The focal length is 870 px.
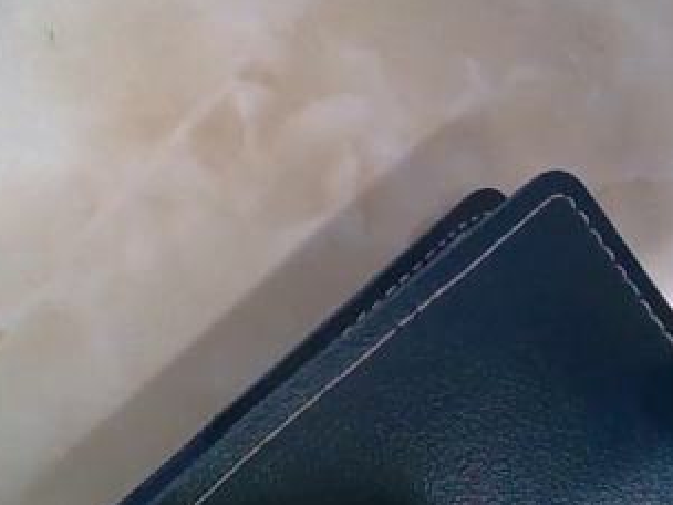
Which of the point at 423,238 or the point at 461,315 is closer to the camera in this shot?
the point at 461,315

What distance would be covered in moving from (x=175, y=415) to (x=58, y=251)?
2.4cm

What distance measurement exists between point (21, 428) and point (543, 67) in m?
0.104

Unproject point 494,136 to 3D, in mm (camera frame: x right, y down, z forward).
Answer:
(26, -19, 142)

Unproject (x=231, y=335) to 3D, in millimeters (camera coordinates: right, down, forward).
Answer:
(-13, 11, 111)

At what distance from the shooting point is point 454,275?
109 mm

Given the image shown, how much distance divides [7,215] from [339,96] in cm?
5.0

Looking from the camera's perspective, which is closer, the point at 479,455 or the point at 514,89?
the point at 479,455

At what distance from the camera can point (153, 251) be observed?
109 mm

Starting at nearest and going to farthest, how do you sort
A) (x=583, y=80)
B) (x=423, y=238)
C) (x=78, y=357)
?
(x=78, y=357)
(x=423, y=238)
(x=583, y=80)

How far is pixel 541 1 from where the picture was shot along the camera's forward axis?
15.7 centimetres

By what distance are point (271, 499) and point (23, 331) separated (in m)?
0.033

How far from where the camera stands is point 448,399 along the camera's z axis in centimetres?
10.5

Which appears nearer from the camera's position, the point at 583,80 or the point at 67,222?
the point at 67,222

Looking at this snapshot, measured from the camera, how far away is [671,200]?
0.159 metres

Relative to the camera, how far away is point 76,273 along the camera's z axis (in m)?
0.104

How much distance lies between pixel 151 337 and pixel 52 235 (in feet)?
0.054

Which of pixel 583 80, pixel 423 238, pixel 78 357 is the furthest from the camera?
pixel 583 80

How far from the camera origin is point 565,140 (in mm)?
150

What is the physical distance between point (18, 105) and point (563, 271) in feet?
0.233

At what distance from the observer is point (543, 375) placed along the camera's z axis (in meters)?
0.109

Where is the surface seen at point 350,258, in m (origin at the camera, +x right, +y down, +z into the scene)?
(0.002, 0.001, 0.122)

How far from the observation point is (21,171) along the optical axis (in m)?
0.104
